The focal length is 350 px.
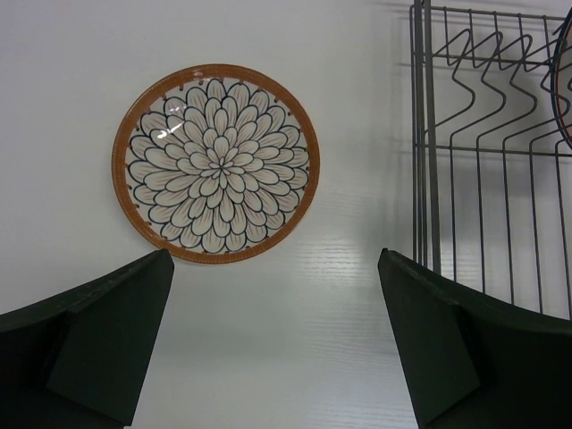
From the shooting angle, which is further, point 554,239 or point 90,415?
point 554,239

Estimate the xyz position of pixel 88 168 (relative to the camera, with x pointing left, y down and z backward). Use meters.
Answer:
(0.212, -0.049, -0.366)

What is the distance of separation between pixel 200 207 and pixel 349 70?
0.230m

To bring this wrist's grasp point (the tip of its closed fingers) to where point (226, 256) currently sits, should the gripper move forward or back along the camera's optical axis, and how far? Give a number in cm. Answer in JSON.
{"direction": "forward", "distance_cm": 18.9}

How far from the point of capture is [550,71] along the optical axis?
410mm

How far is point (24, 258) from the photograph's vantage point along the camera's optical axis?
0.348 meters

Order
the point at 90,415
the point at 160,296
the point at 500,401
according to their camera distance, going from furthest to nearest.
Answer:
the point at 160,296
the point at 90,415
the point at 500,401

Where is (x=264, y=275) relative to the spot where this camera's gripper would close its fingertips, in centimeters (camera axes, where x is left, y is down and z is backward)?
(1.9, 4.4, -21.2)

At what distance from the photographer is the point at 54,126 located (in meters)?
0.370

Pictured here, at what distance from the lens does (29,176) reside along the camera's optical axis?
361 millimetres

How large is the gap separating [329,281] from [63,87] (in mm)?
356

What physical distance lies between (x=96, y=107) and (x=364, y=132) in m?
0.294

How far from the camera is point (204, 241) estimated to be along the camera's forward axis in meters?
0.353

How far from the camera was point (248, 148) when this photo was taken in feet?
1.235

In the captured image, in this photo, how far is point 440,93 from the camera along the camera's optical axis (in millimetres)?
404

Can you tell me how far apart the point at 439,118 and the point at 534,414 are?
389 mm

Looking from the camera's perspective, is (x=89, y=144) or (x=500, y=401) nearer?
(x=500, y=401)

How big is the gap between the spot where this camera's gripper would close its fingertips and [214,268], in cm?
22.4

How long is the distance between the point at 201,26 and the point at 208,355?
1.182ft

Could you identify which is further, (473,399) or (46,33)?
(46,33)

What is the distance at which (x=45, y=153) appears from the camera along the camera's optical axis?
0.365 metres

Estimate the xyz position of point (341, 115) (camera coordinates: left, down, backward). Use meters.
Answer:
(-0.059, -0.111, -0.393)

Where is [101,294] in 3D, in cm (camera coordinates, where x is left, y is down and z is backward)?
(5.2, 2.2, -9.7)

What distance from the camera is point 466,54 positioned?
0.412 meters

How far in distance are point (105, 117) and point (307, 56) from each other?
0.235 m

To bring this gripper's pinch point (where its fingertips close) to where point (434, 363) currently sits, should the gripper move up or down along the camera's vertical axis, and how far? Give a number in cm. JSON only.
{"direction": "down", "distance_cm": 2.3}

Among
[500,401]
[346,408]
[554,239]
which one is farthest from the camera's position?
[554,239]
